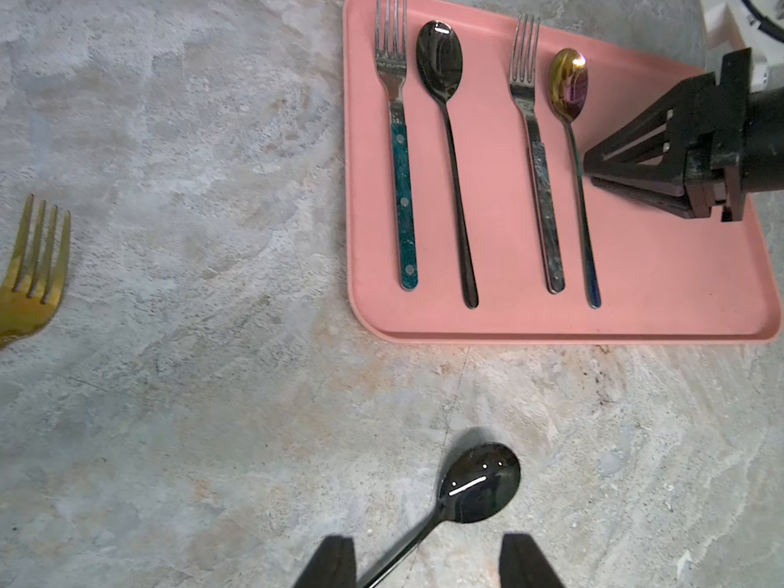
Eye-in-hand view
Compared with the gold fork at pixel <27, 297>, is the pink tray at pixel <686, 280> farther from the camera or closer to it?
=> Farther
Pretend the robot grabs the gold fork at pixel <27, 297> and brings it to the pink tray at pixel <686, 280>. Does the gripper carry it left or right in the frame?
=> Right
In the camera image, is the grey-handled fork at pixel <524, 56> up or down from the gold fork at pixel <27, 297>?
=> Up
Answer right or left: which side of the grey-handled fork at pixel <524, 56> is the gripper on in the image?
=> Left
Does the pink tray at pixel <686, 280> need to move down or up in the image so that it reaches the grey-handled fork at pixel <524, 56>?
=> Up
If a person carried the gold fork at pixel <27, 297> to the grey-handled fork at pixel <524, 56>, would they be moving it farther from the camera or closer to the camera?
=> Farther
